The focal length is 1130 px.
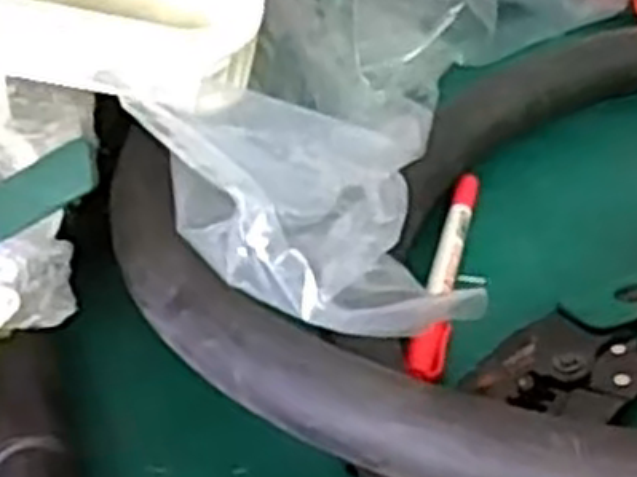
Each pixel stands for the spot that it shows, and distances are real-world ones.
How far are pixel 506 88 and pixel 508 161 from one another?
3.6 cm

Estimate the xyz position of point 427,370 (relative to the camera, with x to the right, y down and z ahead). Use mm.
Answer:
(42, 52, 439)

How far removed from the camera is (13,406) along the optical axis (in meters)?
0.41

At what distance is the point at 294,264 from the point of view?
1.164ft

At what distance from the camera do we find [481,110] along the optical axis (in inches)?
21.78

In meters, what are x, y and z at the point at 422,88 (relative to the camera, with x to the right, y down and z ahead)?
(0.056, -0.079, 0.611)

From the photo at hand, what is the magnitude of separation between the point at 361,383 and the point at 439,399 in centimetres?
2.5

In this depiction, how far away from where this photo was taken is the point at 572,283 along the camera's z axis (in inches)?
18.23

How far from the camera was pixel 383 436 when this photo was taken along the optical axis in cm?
34.6

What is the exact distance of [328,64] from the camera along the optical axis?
0.59 metres

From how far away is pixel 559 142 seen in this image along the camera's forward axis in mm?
572

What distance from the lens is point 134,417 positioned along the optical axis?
0.45 metres

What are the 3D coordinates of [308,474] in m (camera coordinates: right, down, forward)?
(-0.004, 0.087, 0.412)

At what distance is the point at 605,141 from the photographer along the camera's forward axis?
0.57 m
